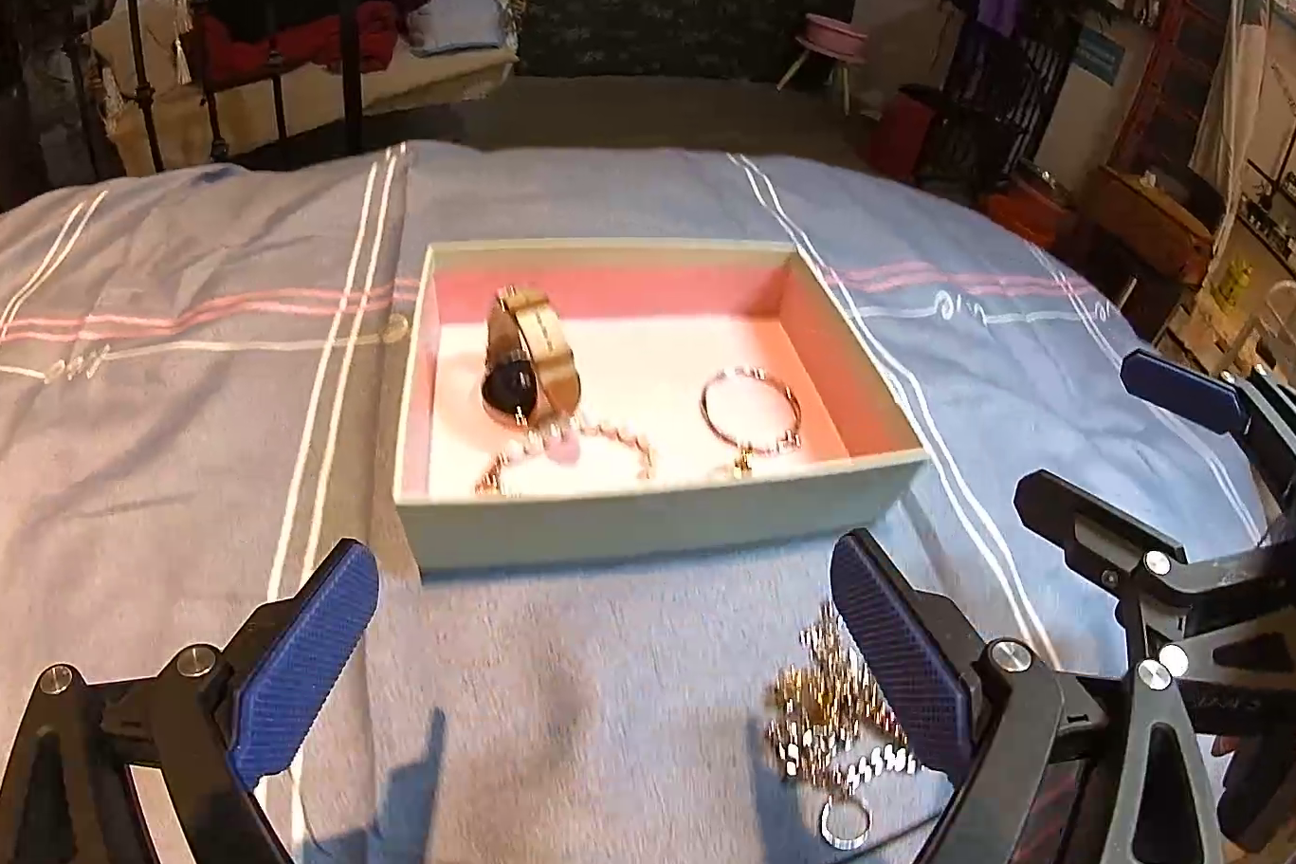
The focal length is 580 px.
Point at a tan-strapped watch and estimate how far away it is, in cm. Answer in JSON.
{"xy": [549, 388], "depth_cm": 22.9}
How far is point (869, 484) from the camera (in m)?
0.21
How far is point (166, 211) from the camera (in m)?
0.37
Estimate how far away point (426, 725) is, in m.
0.16
